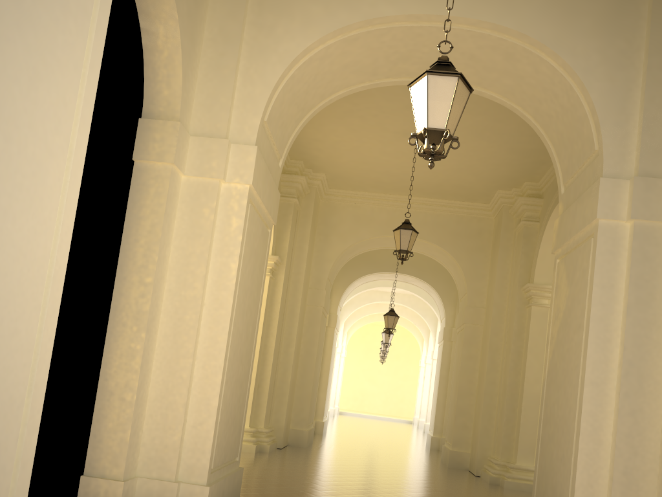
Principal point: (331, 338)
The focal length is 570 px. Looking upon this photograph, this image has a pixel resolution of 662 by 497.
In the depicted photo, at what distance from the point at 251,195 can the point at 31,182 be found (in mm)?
3833

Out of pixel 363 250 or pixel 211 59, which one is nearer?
pixel 211 59

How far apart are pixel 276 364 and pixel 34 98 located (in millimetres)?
10833

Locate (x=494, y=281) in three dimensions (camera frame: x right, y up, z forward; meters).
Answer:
(3.85, 1.35, 13.36)

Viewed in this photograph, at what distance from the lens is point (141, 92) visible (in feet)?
18.7

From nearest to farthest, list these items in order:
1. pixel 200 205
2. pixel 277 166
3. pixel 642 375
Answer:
pixel 642 375
pixel 200 205
pixel 277 166

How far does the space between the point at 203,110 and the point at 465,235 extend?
377 inches

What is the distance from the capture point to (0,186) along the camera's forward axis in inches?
89.3

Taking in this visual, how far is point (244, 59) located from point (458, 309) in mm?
13563

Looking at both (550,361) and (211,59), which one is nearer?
(211,59)

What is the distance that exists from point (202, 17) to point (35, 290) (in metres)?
4.67

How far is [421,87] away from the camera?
4230mm

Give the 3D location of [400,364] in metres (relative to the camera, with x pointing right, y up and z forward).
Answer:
(4.99, -1.85, 40.65)

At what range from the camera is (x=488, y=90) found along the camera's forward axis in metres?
7.22

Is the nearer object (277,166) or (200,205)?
(200,205)

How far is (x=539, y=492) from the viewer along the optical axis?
655 centimetres

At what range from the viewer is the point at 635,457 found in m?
5.35

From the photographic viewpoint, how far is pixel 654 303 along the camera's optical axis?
5.48 metres

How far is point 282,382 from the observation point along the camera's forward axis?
525 inches

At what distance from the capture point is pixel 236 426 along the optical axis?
672 centimetres

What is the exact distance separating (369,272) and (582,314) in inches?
527

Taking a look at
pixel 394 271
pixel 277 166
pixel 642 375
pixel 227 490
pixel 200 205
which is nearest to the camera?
pixel 642 375

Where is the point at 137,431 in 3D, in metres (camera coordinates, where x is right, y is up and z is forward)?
(-1.92, -0.92, 5.61)
